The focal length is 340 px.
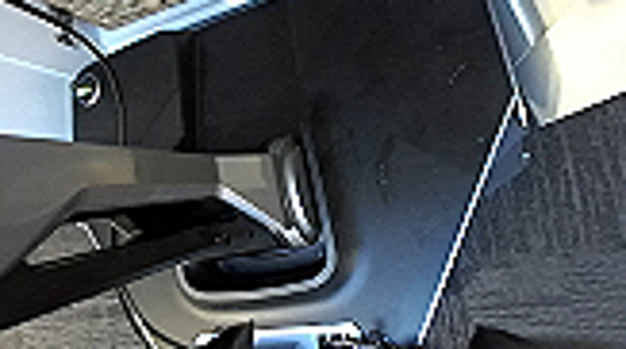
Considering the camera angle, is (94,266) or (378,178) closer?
(94,266)

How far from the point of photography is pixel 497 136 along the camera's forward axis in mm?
360

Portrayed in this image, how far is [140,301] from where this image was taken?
47.3 centimetres

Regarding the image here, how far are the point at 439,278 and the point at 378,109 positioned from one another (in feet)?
0.664

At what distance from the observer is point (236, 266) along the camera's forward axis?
466 mm

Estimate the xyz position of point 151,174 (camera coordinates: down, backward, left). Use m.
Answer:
(0.000, -0.198, 0.096)

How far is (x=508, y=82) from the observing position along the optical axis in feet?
1.193

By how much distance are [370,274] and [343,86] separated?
0.752 feet

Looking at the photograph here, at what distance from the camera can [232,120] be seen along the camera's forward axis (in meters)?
0.496

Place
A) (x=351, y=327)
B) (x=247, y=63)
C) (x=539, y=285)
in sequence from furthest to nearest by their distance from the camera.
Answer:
(x=539, y=285), (x=247, y=63), (x=351, y=327)

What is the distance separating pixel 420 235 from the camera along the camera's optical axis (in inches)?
14.58

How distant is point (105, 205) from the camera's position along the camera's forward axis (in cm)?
17.1

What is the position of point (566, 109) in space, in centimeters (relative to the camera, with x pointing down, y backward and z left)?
(-8.7, -45.2, -33.8)

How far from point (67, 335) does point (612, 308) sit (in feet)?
4.185

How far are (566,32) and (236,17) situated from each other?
447mm

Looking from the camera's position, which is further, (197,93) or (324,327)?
(197,93)

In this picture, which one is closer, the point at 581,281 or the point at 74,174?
the point at 74,174

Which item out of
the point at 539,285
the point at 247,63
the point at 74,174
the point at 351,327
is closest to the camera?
the point at 74,174

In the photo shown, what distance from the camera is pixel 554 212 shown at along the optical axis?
592mm

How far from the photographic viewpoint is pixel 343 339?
38.1cm

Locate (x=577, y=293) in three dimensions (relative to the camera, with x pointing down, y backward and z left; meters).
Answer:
(0.207, -0.584, -0.459)

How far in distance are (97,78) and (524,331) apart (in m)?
0.861

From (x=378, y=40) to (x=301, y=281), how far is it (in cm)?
30.5
